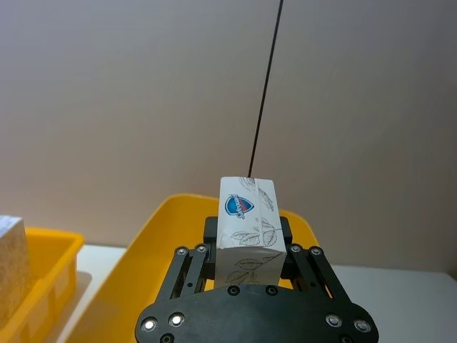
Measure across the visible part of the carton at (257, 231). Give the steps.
Actual span ≈ 3.4 cm
Edge pixels: (217, 231), (282, 231)
Apparent span = 282 - 217 = 65 px
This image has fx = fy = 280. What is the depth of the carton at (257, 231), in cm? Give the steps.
Distance from the camera = focal length × actual span / apparent span = 280 × 3.4 / 65 = 14.6 cm
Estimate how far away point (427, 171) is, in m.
0.463
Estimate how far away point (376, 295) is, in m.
0.456
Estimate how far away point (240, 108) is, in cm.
40.7
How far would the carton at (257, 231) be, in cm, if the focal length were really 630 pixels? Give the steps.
Distance from the camera = focal length × actual span / apparent span = 630 × 3.4 / 65 = 33.0 cm
